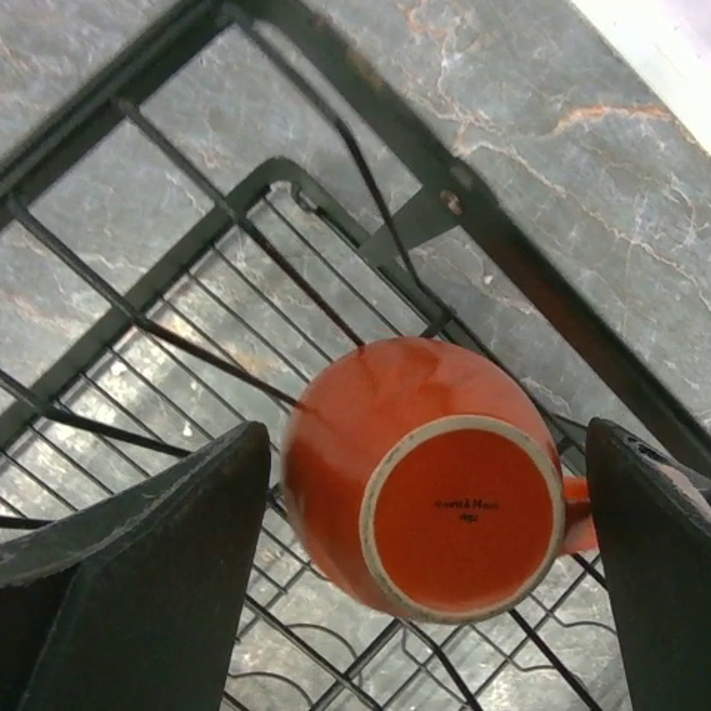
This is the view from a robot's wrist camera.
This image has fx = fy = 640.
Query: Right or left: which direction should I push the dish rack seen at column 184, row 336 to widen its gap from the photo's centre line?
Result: left
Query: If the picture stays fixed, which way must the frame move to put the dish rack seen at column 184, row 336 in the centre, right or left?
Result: left
